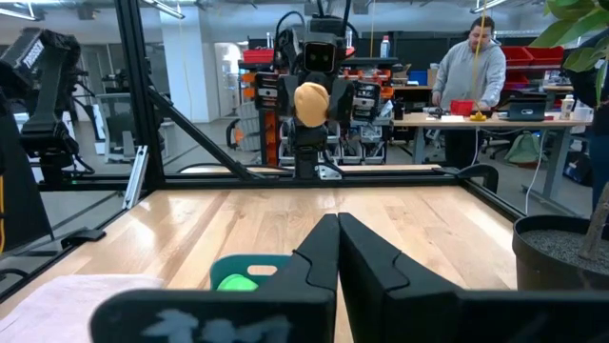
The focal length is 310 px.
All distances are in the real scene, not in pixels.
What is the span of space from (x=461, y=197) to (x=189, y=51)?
473.0 centimetres

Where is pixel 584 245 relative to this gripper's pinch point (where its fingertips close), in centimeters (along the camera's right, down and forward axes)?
(24.8, 4.9, 17.4)

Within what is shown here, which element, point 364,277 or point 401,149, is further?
point 401,149

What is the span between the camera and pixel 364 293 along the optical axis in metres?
0.070

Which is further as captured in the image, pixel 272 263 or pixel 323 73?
pixel 323 73

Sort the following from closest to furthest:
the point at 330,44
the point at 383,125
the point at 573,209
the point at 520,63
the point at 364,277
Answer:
the point at 364,277
the point at 330,44
the point at 383,125
the point at 573,209
the point at 520,63

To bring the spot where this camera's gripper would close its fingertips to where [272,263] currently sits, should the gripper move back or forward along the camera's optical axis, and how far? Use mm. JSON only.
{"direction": "forward", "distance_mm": 237}

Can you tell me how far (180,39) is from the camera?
176.83 inches

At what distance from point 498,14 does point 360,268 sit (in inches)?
206.38

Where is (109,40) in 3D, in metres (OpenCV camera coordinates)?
(-2.670, -1.801, 4.179)

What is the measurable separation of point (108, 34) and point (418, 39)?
414.4cm

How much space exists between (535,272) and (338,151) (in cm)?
191.0

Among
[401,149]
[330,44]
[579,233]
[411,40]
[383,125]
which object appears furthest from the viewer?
[411,40]

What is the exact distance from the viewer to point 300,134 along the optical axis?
67.7 cm

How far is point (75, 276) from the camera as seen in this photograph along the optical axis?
0.363m

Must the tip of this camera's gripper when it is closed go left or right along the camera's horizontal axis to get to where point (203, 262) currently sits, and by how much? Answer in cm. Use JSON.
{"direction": "left", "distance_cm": 15.5}

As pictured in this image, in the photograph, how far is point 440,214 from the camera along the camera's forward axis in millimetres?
566

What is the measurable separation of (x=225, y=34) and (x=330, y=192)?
14.771 ft

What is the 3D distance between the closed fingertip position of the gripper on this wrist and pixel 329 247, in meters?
0.033

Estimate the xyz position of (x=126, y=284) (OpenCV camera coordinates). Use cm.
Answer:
(-20.6, 12.8, 35.2)

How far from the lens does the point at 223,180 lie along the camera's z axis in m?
0.720

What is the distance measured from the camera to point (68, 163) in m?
0.718

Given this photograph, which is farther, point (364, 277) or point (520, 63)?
point (520, 63)

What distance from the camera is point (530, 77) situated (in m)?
3.591

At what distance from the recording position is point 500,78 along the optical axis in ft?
7.210

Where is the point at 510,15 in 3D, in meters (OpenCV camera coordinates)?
(2.731, -2.086, 4.074)

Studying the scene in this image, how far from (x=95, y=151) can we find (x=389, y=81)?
127.65 inches
